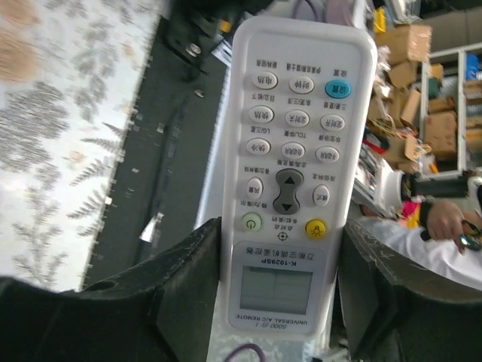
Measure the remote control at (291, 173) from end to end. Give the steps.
Actual size ≈ 12.2 cm
Edges: (273, 336), (308, 22)
Size in pixels = sqrt((308 - 273)^2 + (336 - 22)^2) = 316 px
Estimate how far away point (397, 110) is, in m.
3.58
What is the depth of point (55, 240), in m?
0.28
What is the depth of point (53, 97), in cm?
28.4
